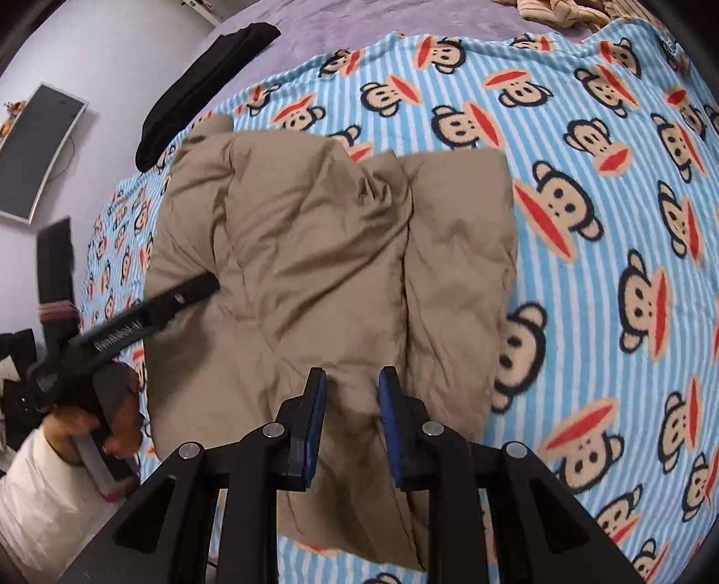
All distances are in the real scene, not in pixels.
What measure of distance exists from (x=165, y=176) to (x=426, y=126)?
0.478 meters

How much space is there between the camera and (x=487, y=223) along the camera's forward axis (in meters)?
0.144

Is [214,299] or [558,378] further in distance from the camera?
[214,299]

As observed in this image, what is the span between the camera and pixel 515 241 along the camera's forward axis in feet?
0.448

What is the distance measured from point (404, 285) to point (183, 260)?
7.49 inches

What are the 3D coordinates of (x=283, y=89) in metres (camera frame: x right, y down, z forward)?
(-0.106, -0.295, 0.317)

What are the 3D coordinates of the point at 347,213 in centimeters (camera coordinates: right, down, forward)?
(-0.7, -4.9, 17.0)

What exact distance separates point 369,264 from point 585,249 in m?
0.167

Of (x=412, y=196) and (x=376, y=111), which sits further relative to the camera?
(x=376, y=111)

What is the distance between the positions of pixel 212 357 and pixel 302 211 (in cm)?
12.3

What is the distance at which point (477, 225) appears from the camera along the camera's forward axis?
0.145 m

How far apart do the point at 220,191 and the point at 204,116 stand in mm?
339

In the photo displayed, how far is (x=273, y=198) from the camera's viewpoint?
0.182 m

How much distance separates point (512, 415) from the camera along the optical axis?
153 millimetres

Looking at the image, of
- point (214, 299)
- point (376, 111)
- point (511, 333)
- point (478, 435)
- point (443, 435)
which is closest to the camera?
point (443, 435)

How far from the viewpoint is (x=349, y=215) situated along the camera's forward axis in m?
0.169

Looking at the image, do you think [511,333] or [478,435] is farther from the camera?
[511,333]

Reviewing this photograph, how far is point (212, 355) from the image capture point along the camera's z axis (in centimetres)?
18.2

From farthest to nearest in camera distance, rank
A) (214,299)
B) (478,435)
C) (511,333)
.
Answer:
1. (214,299)
2. (511,333)
3. (478,435)

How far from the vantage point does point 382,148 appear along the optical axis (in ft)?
0.799

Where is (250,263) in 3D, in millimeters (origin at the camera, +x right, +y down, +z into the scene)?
(-76, -21, 187)

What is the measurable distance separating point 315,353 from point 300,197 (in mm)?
103

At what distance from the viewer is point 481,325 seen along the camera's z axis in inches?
5.29
